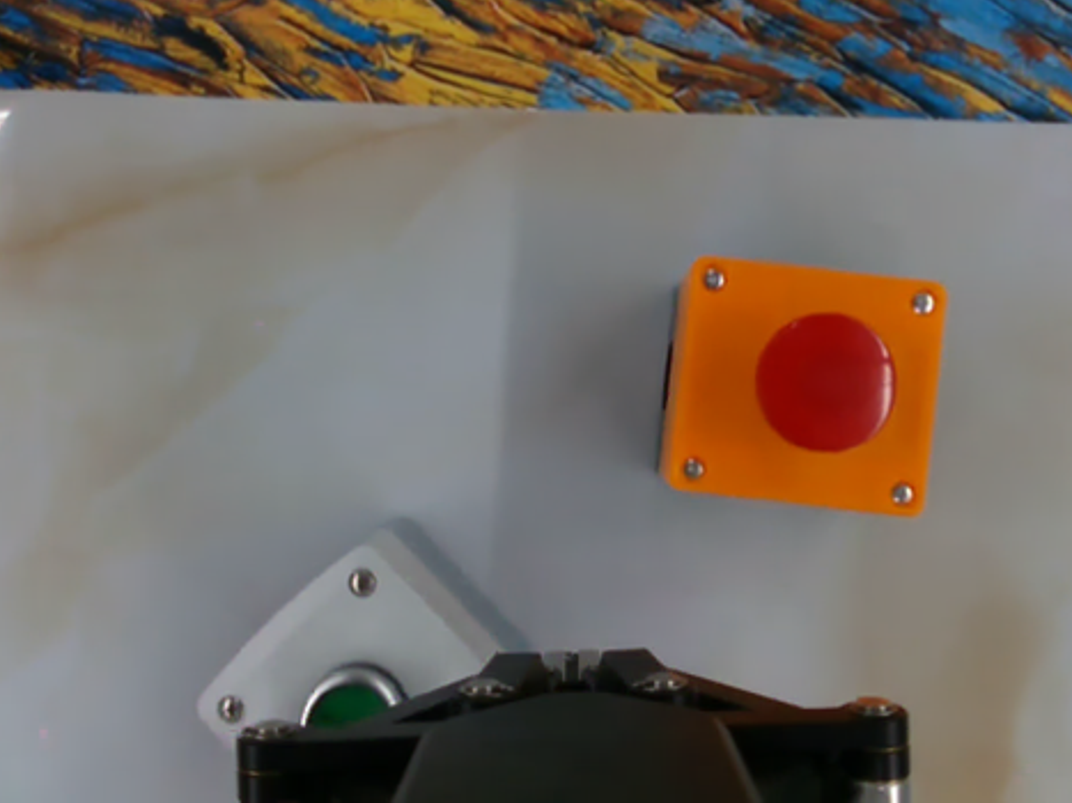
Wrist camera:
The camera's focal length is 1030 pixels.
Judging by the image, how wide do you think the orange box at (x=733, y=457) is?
around 8.1 centimetres
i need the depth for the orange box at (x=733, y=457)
around 31.7 centimetres
